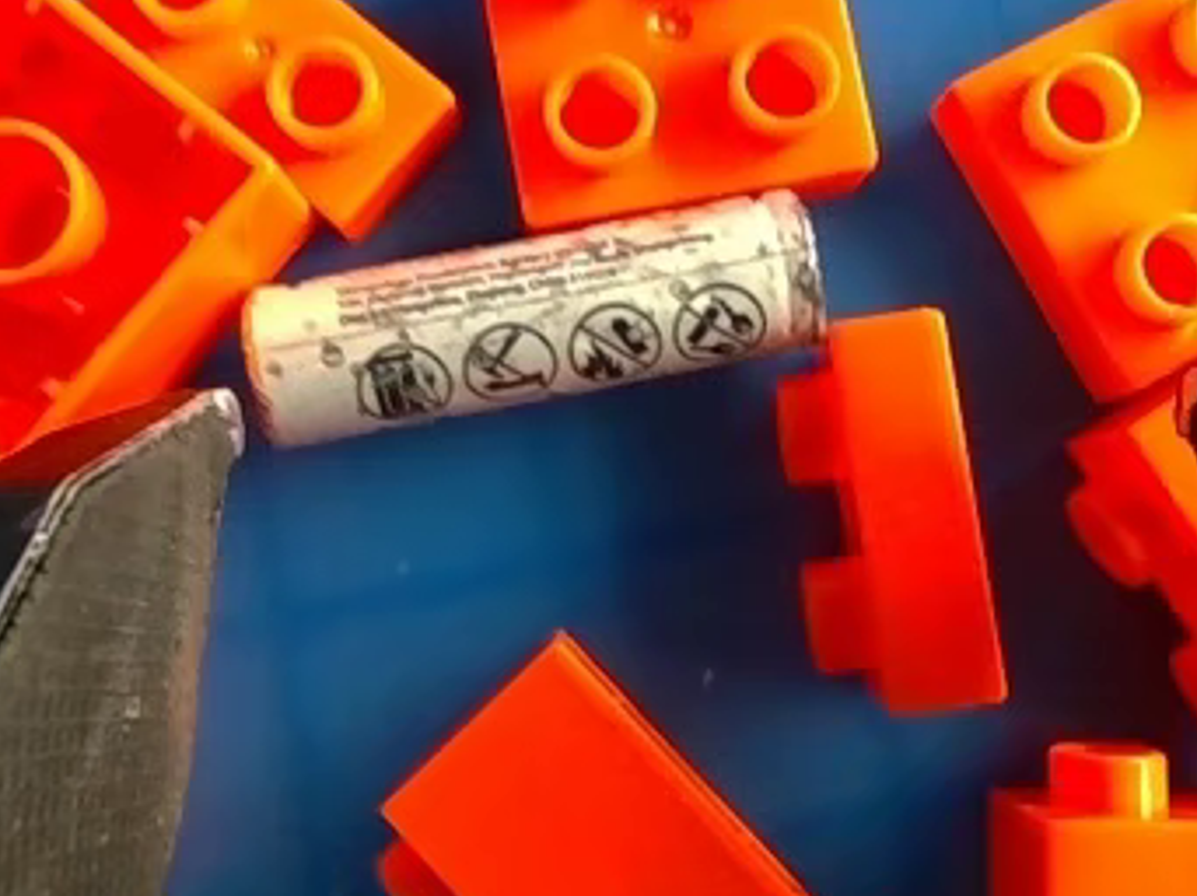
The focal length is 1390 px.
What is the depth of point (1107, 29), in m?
0.117
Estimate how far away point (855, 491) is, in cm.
10.7
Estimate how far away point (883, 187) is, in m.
0.124
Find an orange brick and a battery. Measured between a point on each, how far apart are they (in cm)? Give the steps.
Orange brick: pixel (673, 50), depth ≈ 11.6 cm
Battery: pixel (666, 295), depth ≈ 11.0 cm
Offset across the image ≈ 2.1 cm
Depth offset = 11.6 − 11.0 = 0.6 cm
Straight-line distance = √(offset across the image² + depth offset²) = √(2.1² + 0.6²) = 2.2 cm
